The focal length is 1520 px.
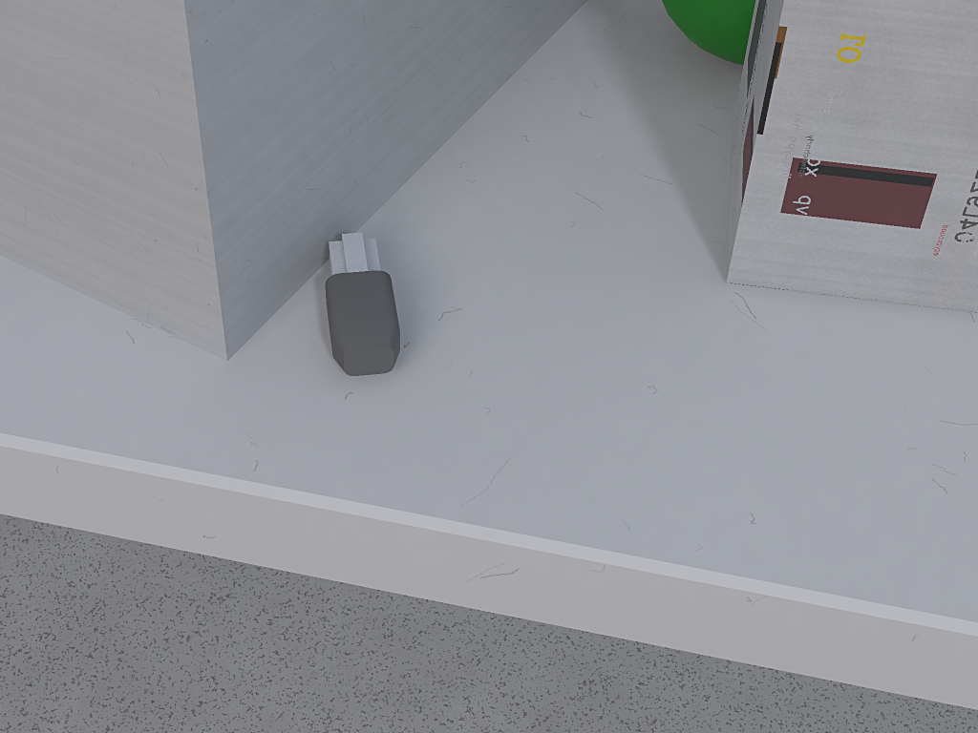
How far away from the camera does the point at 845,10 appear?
12.86 inches

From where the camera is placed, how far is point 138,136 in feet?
1.062

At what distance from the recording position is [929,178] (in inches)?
13.96

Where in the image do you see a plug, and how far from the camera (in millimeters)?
[361, 308], 357 millimeters

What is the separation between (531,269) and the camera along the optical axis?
1.271 ft

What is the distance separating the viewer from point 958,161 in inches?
13.79

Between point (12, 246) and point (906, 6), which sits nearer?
point (906, 6)

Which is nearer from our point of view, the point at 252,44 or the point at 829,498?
the point at 252,44

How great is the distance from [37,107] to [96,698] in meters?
0.851

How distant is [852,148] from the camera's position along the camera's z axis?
352 mm

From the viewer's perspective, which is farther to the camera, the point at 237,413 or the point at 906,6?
the point at 237,413

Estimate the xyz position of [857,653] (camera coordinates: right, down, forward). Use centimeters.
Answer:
(8.0, 6.2, 32.9)

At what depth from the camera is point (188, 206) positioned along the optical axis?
1.084 ft

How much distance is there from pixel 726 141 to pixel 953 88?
0.099m

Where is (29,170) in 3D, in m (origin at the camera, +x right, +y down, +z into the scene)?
(-0.107, -0.046, 0.353)

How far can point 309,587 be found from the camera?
1.186 m

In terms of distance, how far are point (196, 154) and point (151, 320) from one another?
0.062m

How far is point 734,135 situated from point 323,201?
120 mm
